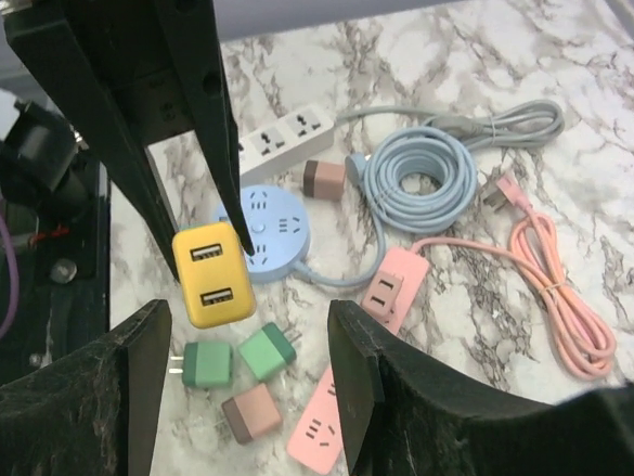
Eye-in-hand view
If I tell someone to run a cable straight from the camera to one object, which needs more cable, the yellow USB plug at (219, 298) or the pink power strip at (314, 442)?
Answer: the pink power strip
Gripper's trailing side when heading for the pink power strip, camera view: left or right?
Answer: left
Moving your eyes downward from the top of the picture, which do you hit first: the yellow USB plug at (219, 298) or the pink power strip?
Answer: the yellow USB plug
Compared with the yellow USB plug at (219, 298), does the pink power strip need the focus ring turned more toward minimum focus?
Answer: no
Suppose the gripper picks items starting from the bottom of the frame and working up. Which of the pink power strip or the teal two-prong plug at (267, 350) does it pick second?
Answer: the teal two-prong plug
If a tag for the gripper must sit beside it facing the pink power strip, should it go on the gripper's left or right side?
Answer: right
